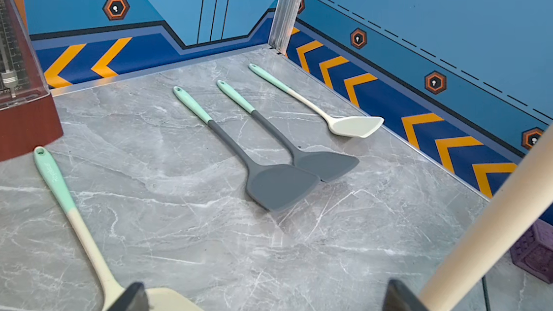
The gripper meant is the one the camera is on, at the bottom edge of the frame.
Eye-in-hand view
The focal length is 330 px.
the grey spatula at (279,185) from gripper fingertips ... 37.7 centimeters
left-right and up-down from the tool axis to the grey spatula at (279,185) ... 1.7 centimeters right and 21.2 centimeters down
